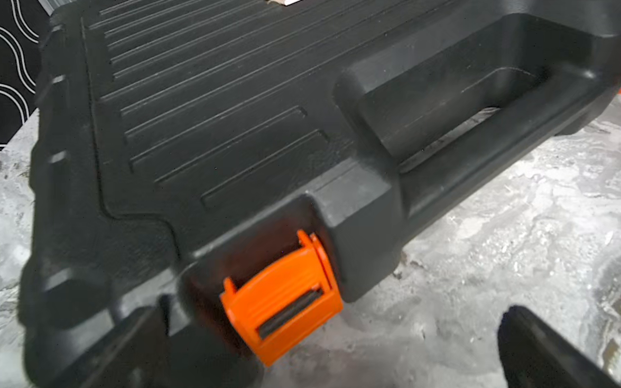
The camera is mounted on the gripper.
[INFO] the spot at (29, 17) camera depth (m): 0.388
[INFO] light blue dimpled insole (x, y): not in the image
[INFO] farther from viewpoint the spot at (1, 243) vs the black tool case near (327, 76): spot at (1, 243)
